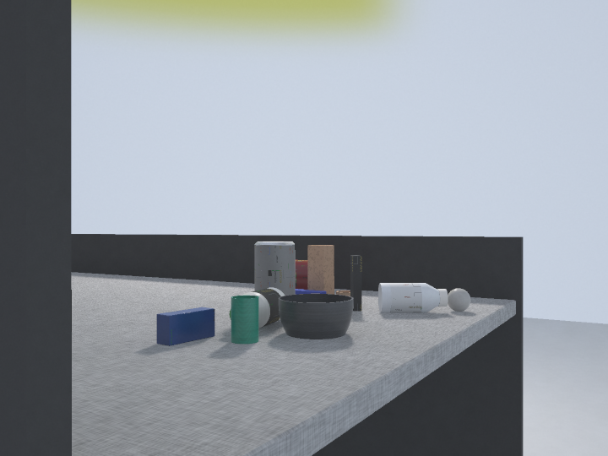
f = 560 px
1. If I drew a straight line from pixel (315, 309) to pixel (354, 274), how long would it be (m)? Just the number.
0.265
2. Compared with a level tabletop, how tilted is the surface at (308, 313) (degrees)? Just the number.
85
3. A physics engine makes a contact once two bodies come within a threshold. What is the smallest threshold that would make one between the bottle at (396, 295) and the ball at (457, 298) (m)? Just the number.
0.006
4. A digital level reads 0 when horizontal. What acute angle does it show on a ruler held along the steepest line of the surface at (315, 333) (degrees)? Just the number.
65
